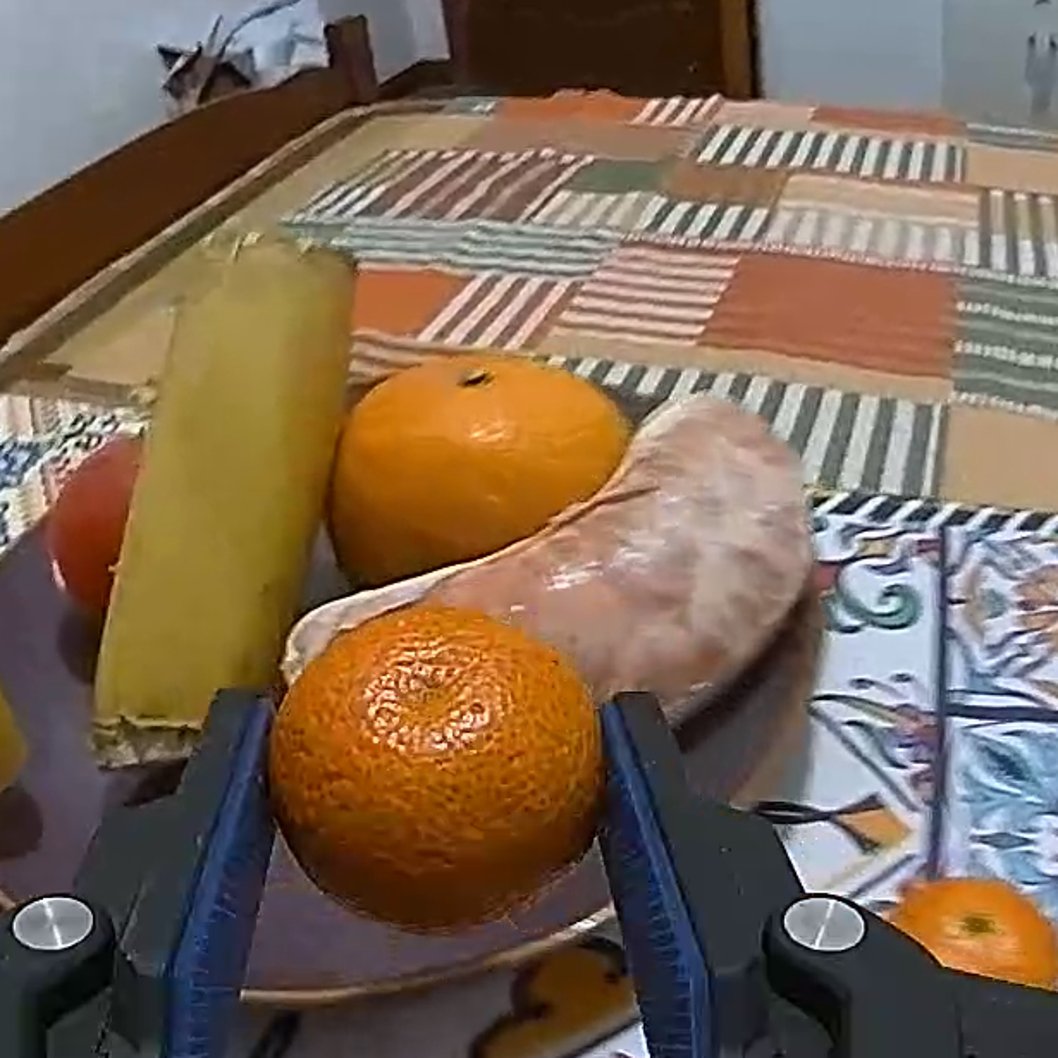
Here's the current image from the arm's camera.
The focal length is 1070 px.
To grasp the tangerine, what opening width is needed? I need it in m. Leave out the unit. 0.035
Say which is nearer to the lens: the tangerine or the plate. tangerine
